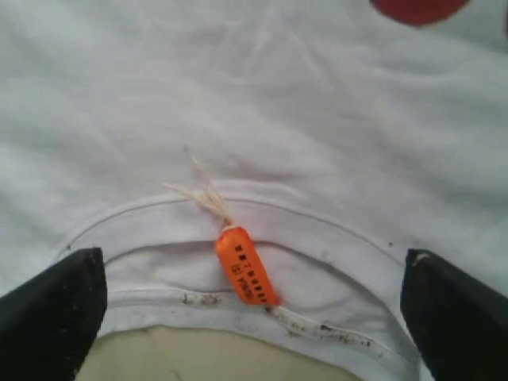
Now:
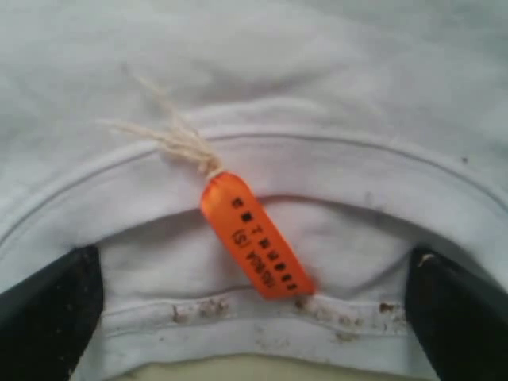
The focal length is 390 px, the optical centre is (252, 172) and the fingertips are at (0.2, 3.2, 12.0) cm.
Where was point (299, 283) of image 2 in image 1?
[269, 299]
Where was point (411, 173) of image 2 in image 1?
[355, 245]
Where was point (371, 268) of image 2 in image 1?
[319, 299]
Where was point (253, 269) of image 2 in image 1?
[241, 287]
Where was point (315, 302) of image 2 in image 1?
[278, 310]
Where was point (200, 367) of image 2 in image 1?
[194, 334]
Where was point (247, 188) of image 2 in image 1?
[247, 235]
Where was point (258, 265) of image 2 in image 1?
[244, 285]
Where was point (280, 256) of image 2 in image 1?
[259, 282]
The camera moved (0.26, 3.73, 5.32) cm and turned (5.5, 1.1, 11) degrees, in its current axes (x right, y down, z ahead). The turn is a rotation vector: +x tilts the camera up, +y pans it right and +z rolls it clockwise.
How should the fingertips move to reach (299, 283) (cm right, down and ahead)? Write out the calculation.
Match in image 1: (269, 299)
Lens distortion: small
Corrected for the turn = (269, 299) rotated by (-5.5, -1.1, -11) degrees = (290, 336)
Shift in y = 336 - 283 = 53 px
Pixels from centre = 336 - 172 = 164 px
Depth = (focal length * move down - pixels from centre * move ahead) / shift = (390 * 3.73 - 164 * 5.32) / 53 = (1454.7 - 872.48) / 53 = 582.22 / 53 = 11.0 cm
Right of the camera = (x - centre x) * depth / focal length = (299 - 252) * 11.0 / 390 = 1.3 cm
Down from the camera = (y - centre y) * depth / focal length = (283 - 172) * 11.0 / 390 = 3.1 cm
Offset = (right, down, depth) - fingertips = (1.3, 3.1, 11.0) - (0.2, 3.2, 12.0) = (1.1, -0.1, -1.0) cm
If I closed now, would that point be between the fingertips? yes
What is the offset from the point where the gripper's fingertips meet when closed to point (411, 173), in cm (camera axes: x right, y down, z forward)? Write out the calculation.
Match in image 1: (355, 245)
Lens distortion: small
Corrected for the turn = (355, 245) rotated by (-5.5, -1.1, -11) degrees = (365, 263)
Shift in y = 263 - 173 = 90 px
Pixels from centre = 263 - 172 = 91 px
Depth = (focal length * move down - pixels from centre * move ahead) / shift = (390 * 3.73 - 91 * 5.32) / 90 = (1454.7 - 484.12) / 90 = 970.58 / 90 = 10.8 cm
Right of the camera = (x - centre x) * depth / focal length = (411 - 252) * 10.8 / 390 = 4.4 cm
Down from the camera = (y - centre y) * depth / focal length = (173 - 172) * 10.8 / 390 = 0.0 cm
Offset = (right, down, depth) - fingertips = (4.4, 0.0, 10.8) - (0.2, 3.2, 12.0) = (4.2, -3.2, -1.2) cm
If I closed now, would that point be between the fingertips? no
